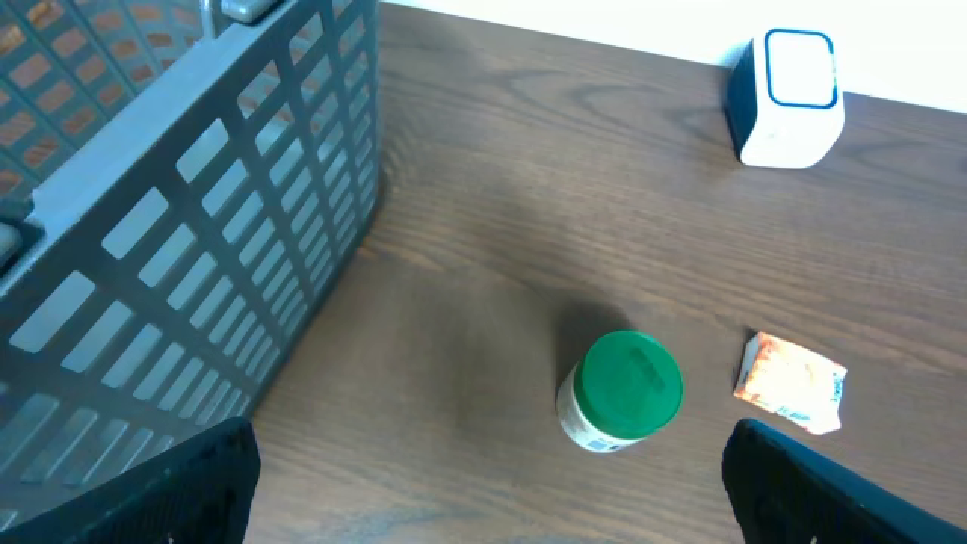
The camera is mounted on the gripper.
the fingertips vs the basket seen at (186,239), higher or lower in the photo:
lower
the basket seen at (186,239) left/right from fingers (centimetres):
12 to the left
